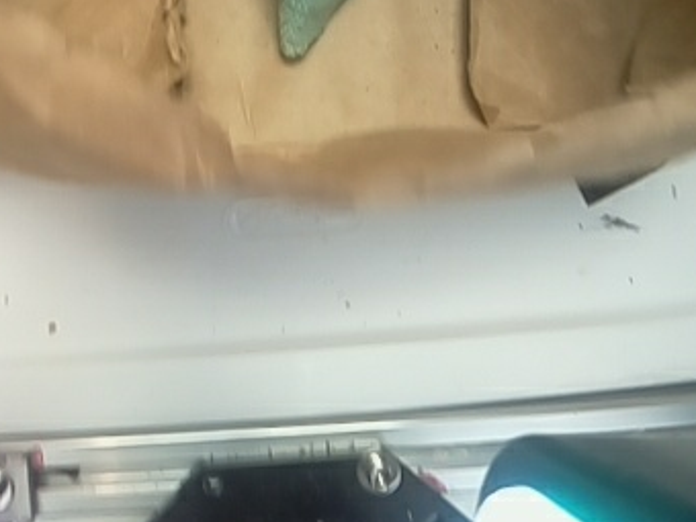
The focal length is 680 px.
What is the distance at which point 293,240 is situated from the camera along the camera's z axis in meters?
0.25

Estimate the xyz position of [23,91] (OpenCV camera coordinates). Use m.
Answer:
(-0.051, -0.027, 0.100)

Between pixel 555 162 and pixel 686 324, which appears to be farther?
pixel 686 324

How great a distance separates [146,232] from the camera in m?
0.24

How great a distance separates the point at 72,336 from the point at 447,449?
0.15m

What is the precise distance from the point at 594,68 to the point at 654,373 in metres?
0.12

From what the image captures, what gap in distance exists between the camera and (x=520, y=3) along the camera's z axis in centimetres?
25.0

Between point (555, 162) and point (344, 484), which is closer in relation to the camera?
point (555, 162)

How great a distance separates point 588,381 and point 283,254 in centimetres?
12.4

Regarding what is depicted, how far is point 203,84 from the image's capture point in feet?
0.75

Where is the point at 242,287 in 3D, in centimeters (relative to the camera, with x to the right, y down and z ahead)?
(-3.7, 1.0, 24.6)

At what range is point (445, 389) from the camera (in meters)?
0.26

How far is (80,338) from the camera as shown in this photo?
237mm

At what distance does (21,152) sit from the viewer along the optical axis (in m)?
0.12

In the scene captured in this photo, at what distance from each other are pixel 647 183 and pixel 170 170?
0.708 feet

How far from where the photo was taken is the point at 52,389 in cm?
23.6

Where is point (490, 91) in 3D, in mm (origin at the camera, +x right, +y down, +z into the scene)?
(50, -59, 249)

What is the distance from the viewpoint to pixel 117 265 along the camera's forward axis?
23.7cm

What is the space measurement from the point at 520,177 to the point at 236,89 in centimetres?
14.2

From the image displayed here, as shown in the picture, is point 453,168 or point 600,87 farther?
point 600,87

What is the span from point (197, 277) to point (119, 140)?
5.67 inches
